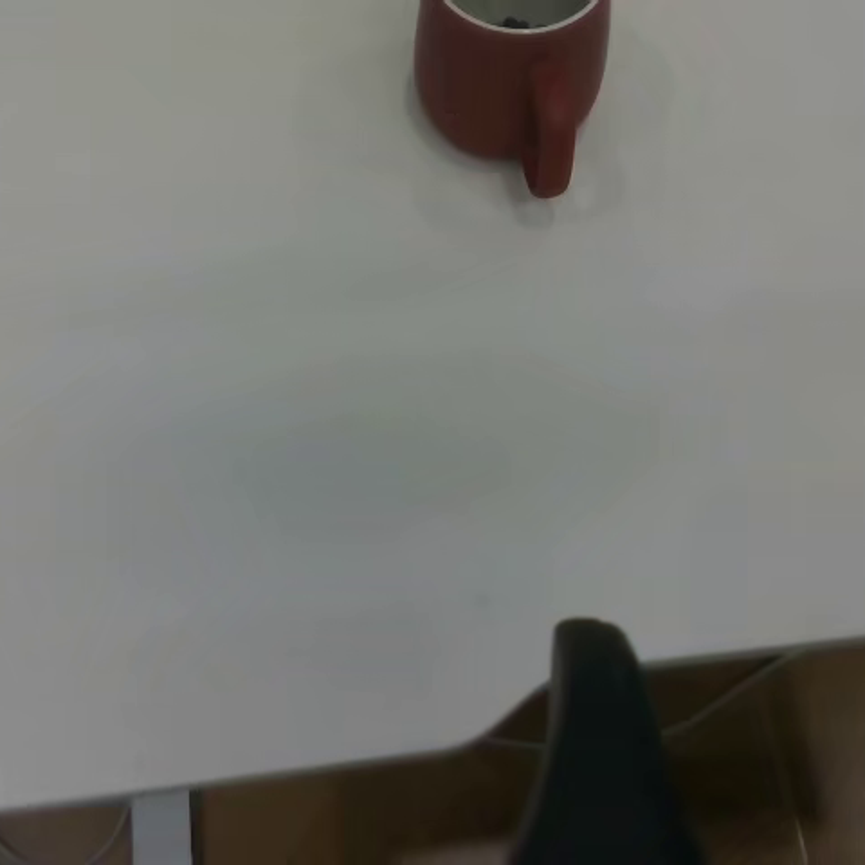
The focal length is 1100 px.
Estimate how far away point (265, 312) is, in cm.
52.9
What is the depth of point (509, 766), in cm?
117.8
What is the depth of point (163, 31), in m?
0.594
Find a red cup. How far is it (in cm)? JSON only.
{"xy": [507, 91], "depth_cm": 51.8}
